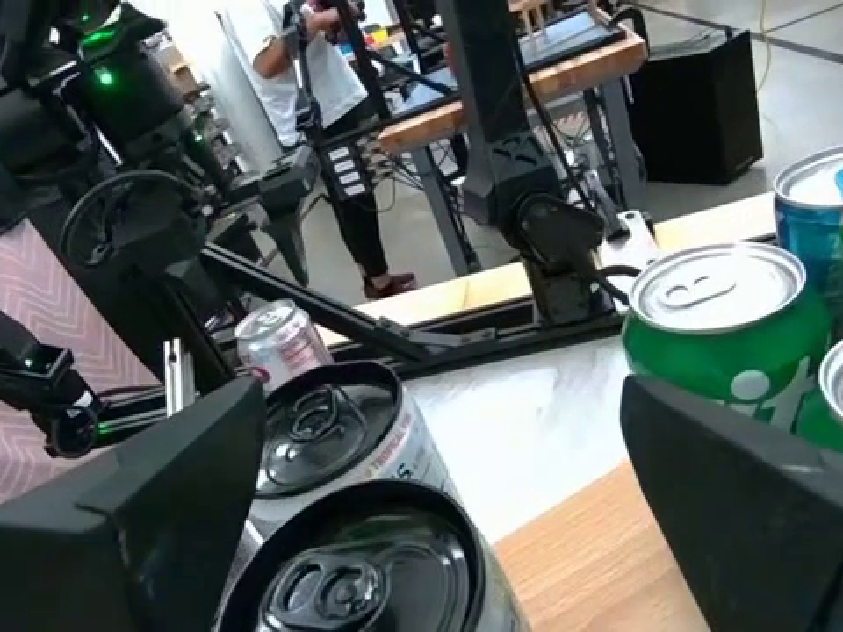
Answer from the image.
Input: What advance is still needed to bring the fingertips level with the Diet Coke can at x=281, y=350? (Unit: mm) No need to be exact.
Output: 312 mm
Input: Which way, and how far, should the hand shift sideways to be centered on the green can at x=727, y=325? (Unit: mm) No need to be exact.
Output: 90 mm right
Input: The green can at x=727, y=325: how far in front of the fingers, along the direction the hand points? (Unit: mm) No need to be exact.
Output: 61 mm
Input: From the wrist camera, does the Diet Coke can at x=281, y=350 show up left or right of the gripper?
Output: Left
